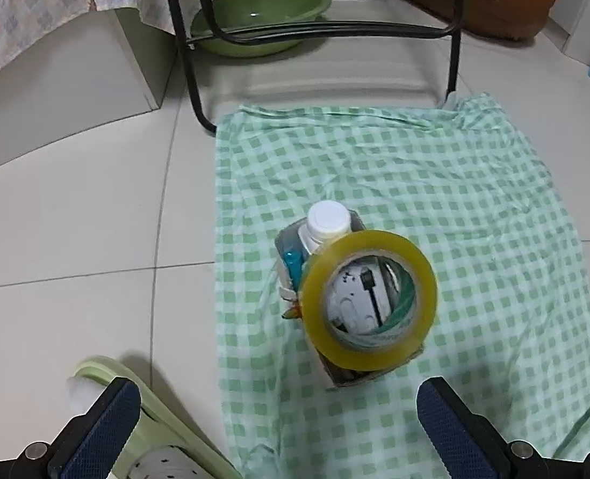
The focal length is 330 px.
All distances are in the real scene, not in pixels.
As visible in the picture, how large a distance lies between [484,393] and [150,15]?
744 mm

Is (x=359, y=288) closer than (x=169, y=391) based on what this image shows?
Yes

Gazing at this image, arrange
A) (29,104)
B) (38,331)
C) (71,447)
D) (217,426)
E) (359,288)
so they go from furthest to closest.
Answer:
(29,104)
(38,331)
(217,426)
(359,288)
(71,447)

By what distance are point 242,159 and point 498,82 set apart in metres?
0.66

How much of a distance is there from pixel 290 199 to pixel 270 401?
0.28 meters

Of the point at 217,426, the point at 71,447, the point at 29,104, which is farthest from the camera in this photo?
the point at 29,104

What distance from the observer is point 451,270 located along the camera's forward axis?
1.426 ft

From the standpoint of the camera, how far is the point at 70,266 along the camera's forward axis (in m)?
0.46

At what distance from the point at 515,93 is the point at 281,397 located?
2.766 feet

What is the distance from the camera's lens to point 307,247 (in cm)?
32.4

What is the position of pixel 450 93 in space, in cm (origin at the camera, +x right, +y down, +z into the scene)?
(27.6, -27.0, 51.0)

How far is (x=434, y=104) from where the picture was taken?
0.60 metres

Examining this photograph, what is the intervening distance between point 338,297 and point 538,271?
369mm

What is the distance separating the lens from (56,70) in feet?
1.49

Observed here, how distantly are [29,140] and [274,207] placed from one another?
2.089ft

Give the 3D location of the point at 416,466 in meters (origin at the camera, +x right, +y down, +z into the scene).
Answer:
(0.157, 0.274, 0.322)

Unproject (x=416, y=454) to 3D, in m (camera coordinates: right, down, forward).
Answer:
(0.156, 0.259, 0.329)

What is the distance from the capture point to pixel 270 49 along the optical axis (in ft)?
2.14

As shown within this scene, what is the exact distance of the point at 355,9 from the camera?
0.80 meters

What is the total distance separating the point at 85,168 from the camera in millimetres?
552

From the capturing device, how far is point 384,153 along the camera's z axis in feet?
1.72

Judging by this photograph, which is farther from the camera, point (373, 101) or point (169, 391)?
point (373, 101)
